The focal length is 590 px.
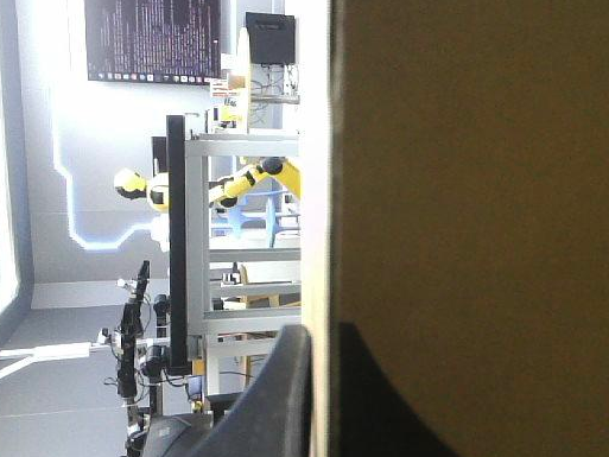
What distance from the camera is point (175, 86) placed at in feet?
16.177

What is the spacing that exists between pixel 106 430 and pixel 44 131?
2503 millimetres

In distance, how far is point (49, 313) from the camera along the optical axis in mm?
5244

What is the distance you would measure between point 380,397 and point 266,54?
390.1 cm

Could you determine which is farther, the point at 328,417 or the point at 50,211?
the point at 50,211

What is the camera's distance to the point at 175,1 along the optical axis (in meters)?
4.747

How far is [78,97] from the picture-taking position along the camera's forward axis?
4.866m

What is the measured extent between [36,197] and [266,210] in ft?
7.135

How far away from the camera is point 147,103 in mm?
4941

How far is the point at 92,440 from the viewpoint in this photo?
147.95 inches

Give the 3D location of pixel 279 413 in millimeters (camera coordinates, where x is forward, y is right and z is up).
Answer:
(83, -3, -26)

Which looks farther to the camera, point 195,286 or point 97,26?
point 97,26

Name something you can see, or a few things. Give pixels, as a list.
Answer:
- board (514, 219)

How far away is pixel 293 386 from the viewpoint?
9.1 centimetres

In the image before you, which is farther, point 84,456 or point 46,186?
point 46,186

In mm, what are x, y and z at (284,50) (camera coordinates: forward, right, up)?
(3829, -132, 1170)

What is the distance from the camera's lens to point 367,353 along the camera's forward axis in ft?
0.335

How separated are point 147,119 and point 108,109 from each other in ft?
1.043
